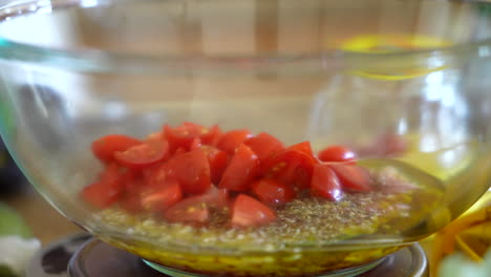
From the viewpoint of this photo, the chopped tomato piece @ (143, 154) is 39 cm away.
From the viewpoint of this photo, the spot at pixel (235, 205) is 36 cm away.
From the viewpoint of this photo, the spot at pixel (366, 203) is 37 cm away.
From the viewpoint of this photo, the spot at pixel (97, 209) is 38 cm away.
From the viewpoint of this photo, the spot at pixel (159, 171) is 38 cm away.
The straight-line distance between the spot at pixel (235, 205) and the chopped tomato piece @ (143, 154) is 6 cm.
